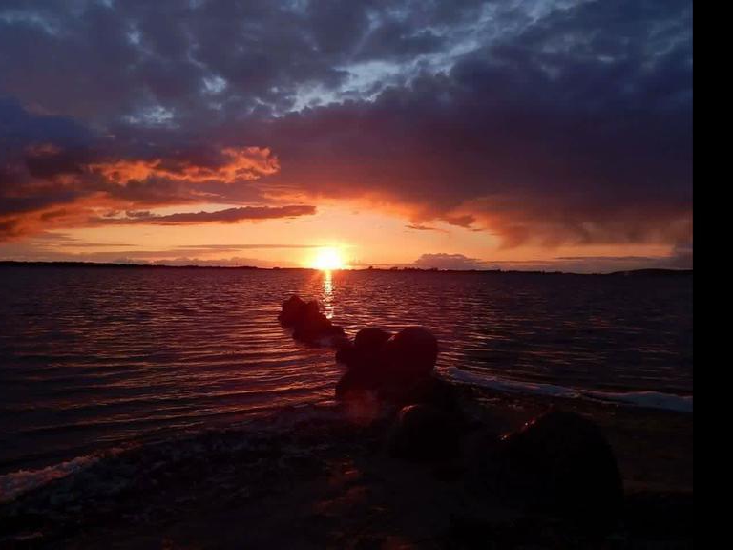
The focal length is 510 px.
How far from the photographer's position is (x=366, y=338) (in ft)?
65.3

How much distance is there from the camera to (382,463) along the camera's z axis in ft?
32.2

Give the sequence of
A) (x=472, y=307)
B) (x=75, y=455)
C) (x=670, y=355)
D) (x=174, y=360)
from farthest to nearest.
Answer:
(x=472, y=307) → (x=670, y=355) → (x=174, y=360) → (x=75, y=455)

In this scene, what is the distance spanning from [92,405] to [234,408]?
4145mm

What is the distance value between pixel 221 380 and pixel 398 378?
20.2 feet

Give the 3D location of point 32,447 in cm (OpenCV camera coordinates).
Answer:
(-735, 380, 1081)

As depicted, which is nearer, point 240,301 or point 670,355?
point 670,355

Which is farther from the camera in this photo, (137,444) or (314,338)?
(314,338)

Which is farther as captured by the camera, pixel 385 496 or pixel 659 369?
pixel 659 369

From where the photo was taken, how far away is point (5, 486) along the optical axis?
8442 millimetres

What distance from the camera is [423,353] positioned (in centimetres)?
1750

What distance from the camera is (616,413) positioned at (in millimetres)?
14436

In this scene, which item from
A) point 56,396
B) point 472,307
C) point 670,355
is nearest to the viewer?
point 56,396

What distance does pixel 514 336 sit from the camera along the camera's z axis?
31650 mm

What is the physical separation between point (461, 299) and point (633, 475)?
6541 centimetres

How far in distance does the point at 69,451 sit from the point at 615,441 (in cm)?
1186

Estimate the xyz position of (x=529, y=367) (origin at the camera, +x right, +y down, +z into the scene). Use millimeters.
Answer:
(6682, 3807, 21825)

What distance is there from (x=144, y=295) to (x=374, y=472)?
216ft

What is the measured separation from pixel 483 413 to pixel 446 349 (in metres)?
12.6

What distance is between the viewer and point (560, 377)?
65.3 feet

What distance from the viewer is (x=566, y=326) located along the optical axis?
38.6 m

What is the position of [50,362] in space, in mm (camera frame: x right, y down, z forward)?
(-12979, 3594, 20184)

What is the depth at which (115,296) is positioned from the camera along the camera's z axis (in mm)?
63558
